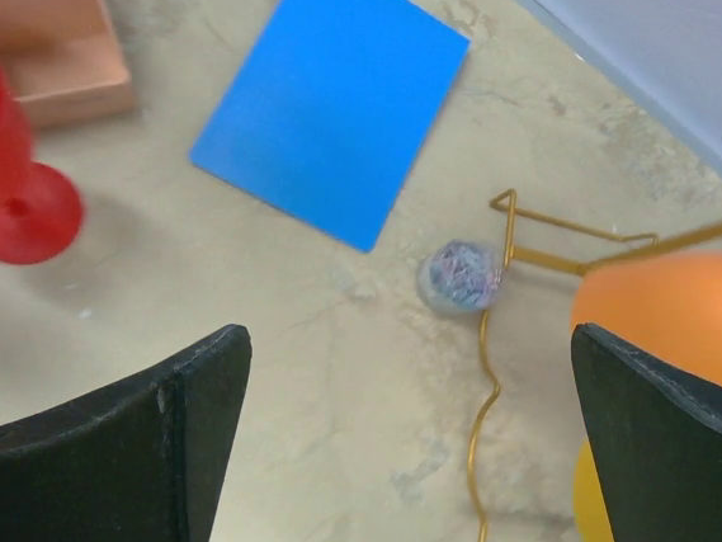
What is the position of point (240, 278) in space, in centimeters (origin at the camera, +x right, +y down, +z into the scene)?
(-9.1, 0.6, 43.3)

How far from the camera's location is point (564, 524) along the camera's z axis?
0.456 metres

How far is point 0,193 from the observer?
0.946ft

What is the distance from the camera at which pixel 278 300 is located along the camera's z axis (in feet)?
1.433

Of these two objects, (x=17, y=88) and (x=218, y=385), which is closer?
(x=218, y=385)

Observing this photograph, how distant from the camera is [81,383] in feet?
1.298

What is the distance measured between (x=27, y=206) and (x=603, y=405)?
0.409 meters

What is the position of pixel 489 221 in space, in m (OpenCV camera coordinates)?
(0.117, -0.045, 0.494)

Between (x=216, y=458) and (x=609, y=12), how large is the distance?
563mm

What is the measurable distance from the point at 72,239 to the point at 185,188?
8.5 cm

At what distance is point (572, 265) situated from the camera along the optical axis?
45.2 cm

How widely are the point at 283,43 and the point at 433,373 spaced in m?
0.300

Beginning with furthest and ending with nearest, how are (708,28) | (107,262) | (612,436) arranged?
(708,28) → (107,262) → (612,436)

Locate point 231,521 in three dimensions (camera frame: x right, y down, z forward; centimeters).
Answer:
(-9.1, 17.9, 40.0)

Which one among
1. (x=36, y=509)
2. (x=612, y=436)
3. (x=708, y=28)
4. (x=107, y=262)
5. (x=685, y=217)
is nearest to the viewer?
(x=36, y=509)

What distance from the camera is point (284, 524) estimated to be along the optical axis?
0.407 meters

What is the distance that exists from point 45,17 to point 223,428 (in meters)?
0.388

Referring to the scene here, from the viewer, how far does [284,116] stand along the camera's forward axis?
45.8 cm

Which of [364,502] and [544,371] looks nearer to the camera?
[364,502]

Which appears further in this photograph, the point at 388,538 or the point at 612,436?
the point at 388,538

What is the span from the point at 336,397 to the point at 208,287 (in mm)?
129

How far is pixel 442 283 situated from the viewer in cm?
43.0

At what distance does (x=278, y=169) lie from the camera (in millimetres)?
451
